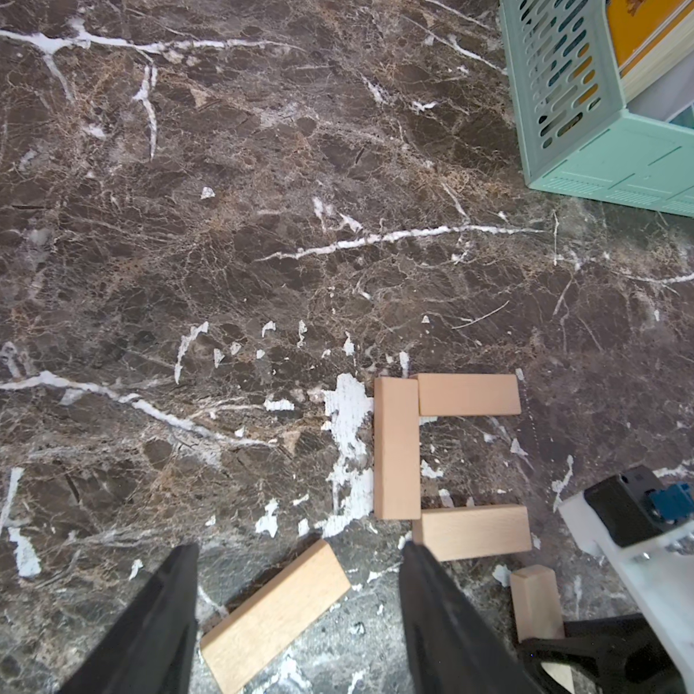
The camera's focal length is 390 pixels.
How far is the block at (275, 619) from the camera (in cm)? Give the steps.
Actual span ≈ 3.4 cm
Opposite edges: (254, 594), (293, 640)
Span in the image = √((293 − 254)² + (640 − 594)²) = 60 px
Depth = focal length × actual span / span in the image = 390 × 3.4 / 60 = 22.1 cm
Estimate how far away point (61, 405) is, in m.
0.227
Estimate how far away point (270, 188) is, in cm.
29.1
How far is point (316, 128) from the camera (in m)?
0.312
